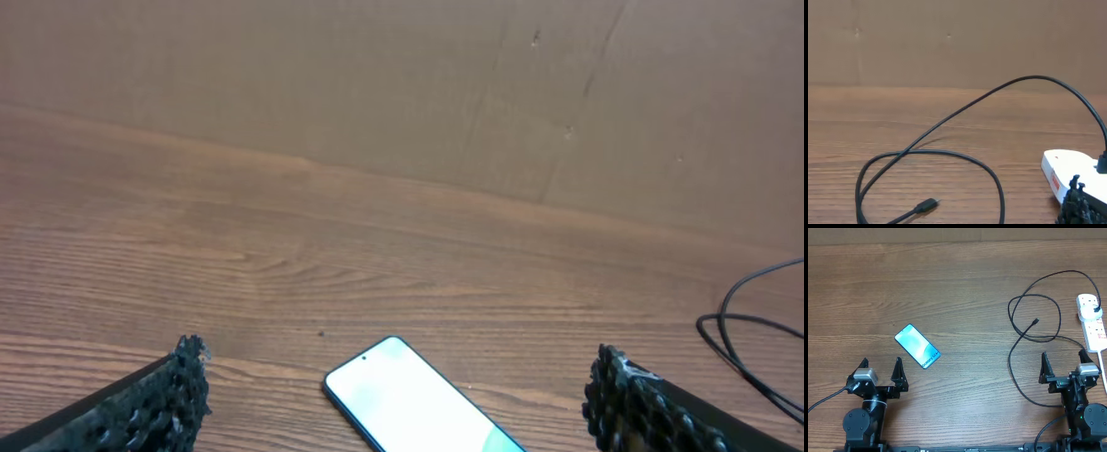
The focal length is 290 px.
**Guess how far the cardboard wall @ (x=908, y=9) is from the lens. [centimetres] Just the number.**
55.6

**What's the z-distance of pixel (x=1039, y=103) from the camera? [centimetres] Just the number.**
59.2

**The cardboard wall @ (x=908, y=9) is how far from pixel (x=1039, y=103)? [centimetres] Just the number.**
32.0

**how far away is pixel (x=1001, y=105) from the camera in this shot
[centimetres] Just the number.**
57.4

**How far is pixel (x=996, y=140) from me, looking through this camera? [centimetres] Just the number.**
46.6

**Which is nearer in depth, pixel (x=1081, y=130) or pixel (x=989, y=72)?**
pixel (x=1081, y=130)

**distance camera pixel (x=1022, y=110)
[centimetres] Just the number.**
56.0

